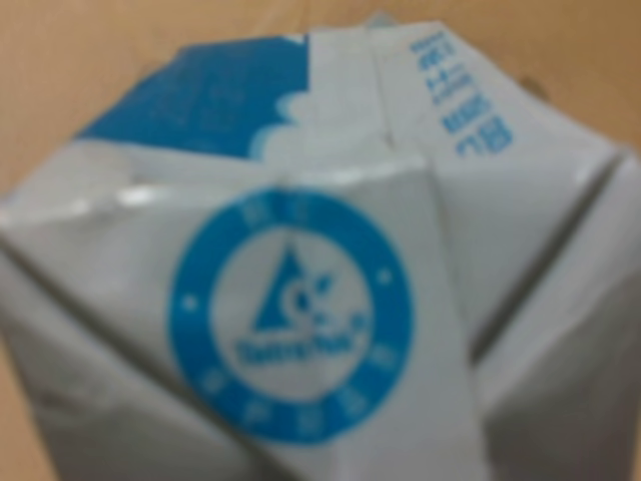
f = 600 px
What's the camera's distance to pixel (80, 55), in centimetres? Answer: I'd estimate 36 cm.
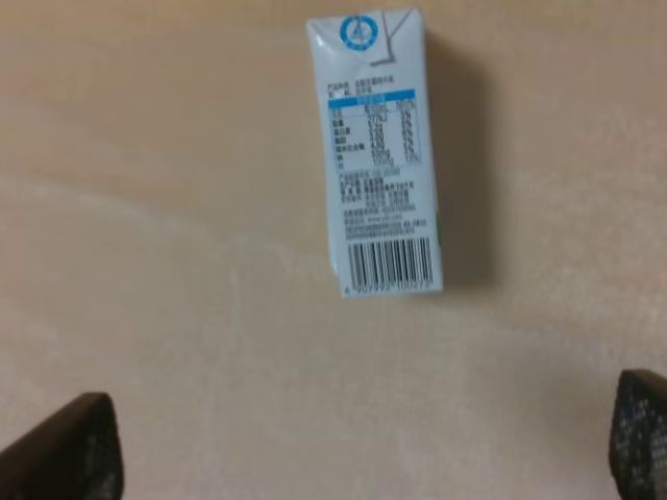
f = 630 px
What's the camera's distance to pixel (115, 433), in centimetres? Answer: I'd estimate 12 cm.
